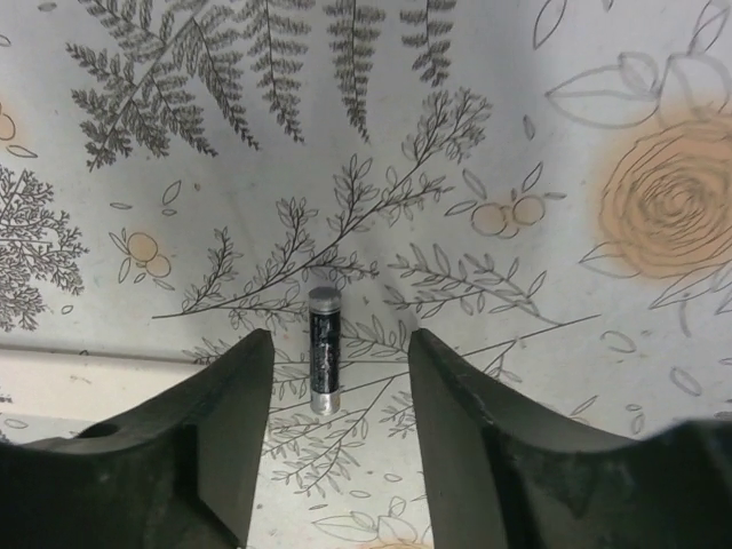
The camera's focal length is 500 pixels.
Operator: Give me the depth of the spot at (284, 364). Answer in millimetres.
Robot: about 164 millimeters
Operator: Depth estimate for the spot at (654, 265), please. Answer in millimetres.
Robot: about 138 millimeters
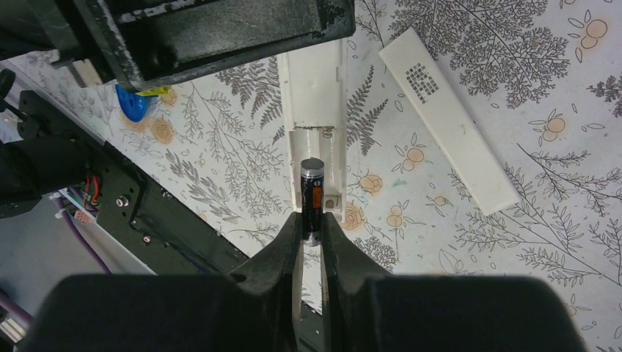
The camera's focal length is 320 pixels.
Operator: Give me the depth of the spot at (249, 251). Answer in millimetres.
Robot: about 347 millimeters
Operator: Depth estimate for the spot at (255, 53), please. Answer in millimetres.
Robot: about 118 millimeters
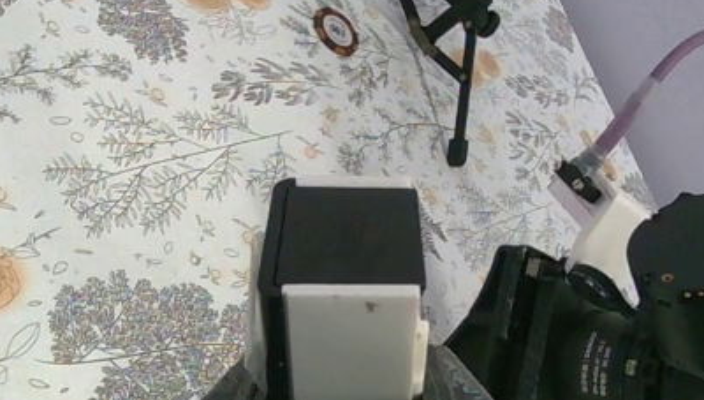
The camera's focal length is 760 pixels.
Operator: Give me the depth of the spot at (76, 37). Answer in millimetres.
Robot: about 424 millimeters
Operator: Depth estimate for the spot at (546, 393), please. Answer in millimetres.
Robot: about 369 millimeters
